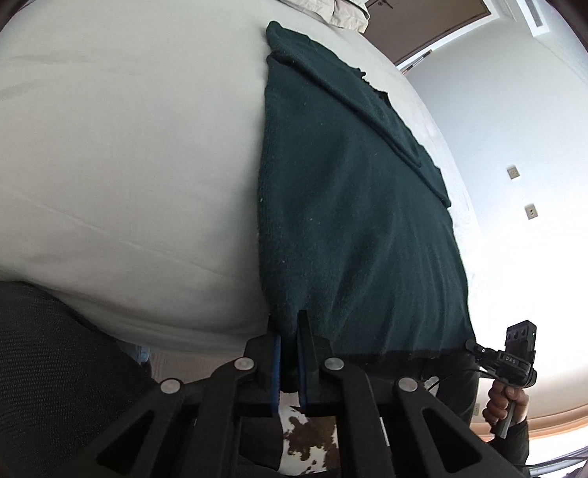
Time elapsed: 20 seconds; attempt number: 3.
Q: So how far away from us is the spot seen at (310, 442) in this picture?
A: The depth is 16.4 cm.
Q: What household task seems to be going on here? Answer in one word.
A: Folding
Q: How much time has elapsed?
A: 20 seconds
Q: Say the depth of the spot at (399, 332).
A: It's 19.2 cm away.
Q: Does the spot at (297, 260) sit beyond the 30 cm mark from the camera? Yes or no?
A: no
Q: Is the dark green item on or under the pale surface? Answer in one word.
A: On
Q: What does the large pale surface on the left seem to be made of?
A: It seems to be made of fabric.
